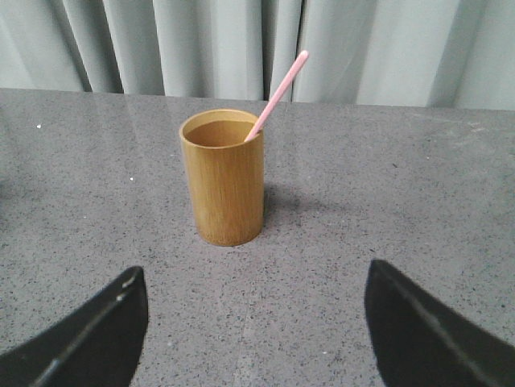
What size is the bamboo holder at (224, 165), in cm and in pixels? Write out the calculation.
Real size: about 14.6 cm
Opposite edges: (217, 110), (237, 245)
Size in the image = sqrt((237 - 217)^2 + (245 - 110)^2) = 136 px
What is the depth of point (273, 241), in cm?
44.1
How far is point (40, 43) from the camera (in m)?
0.723
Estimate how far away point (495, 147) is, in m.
0.589
